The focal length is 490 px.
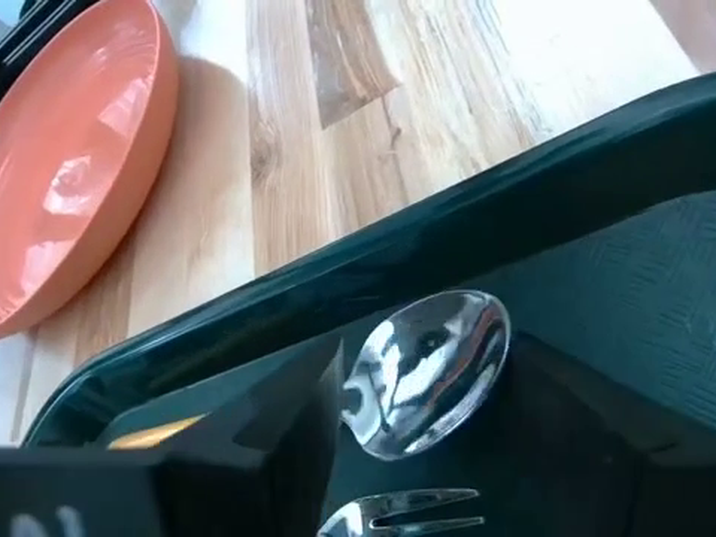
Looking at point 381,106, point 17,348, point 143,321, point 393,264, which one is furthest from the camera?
point 17,348

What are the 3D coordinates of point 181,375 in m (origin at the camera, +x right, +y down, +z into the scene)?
(-0.074, 0.045, 0.205)

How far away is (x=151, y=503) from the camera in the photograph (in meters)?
0.04

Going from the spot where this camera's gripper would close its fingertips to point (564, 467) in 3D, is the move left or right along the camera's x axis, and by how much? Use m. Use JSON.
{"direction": "right", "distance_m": 0.018}

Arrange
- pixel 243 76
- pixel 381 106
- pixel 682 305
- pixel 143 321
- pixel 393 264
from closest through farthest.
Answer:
pixel 682 305
pixel 393 264
pixel 381 106
pixel 143 321
pixel 243 76

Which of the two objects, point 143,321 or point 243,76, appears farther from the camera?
point 243,76

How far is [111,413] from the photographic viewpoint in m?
0.22

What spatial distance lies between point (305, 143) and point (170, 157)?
111 millimetres

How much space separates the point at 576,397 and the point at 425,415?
50 millimetres

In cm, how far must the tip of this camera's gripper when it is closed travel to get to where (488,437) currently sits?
4.2

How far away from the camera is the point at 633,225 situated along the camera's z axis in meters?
0.13

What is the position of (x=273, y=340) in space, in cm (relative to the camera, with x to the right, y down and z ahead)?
(-3.2, 2.7, 18.6)

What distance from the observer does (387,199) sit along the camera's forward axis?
189 millimetres

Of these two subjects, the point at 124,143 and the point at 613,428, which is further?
the point at 124,143

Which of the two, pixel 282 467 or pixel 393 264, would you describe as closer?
pixel 282 467

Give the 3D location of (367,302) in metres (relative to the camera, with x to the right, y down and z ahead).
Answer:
(0.004, 0.012, 0.168)

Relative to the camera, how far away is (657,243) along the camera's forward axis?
127 mm

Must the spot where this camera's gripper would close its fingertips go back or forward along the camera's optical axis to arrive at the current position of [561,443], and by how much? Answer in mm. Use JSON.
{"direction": "back", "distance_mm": 31}

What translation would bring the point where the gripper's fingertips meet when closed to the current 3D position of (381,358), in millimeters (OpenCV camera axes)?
(-9, 5, 21)

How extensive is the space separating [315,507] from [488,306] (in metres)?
0.06

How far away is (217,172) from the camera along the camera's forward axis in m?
0.26

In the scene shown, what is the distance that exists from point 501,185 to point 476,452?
7.6 centimetres

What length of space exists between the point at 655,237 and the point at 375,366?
8.4 centimetres

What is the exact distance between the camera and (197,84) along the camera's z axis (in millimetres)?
311

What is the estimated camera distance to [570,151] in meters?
0.13

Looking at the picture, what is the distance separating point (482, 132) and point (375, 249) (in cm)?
6.2

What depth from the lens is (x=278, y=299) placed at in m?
0.17
